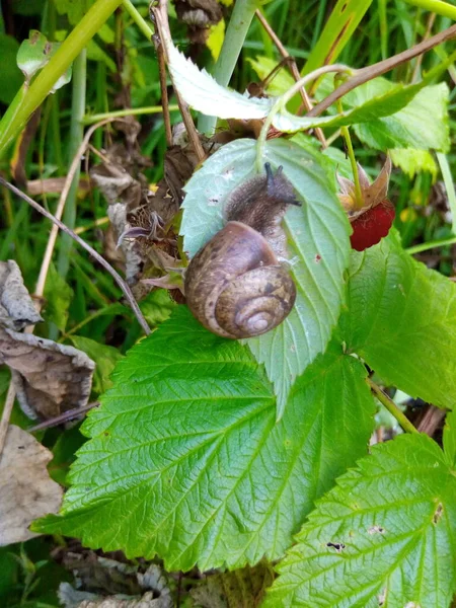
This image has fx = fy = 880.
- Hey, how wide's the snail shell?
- 21 millimeters
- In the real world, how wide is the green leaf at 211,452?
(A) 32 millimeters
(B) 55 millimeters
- (B)
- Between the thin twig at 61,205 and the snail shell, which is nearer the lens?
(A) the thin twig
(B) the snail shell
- (B)
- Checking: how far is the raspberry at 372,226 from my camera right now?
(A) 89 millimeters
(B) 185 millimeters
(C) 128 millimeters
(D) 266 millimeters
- (B)
